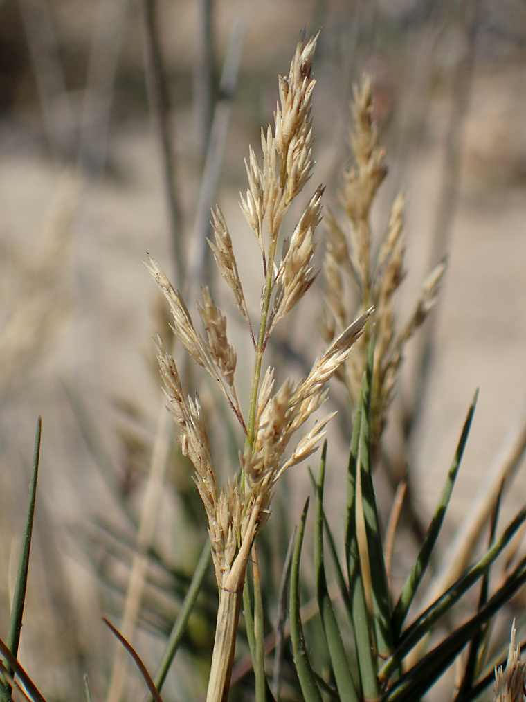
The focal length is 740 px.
**What's the distance to the green stem seen at 259,347 from the camera position? Tell me briefly.**
About 8.0 centimeters from the camera.

**What distance separates the point at 332,268 from the camera? Answer in a sentence.**
It's roughly 10.5 centimeters from the lens.

**Please estimate how far the straw-colored seed cluster seen at 275,304 lies from the point at 379,394. Tell me briefly.**
approx 2.8 centimeters

**Could you check if the point at 379,394 is closer to the camera than 5 centimeters? Return a boolean.**
False

**Tell me the distance from the viewpoint to the straw-colored seed cluster seen at 275,304. Tell me briefly.**
Around 8.6 centimeters.

**distance camera the green narrow leaf seen at 373,522
Tell me briefly.**
Looks like 9.7 centimeters.

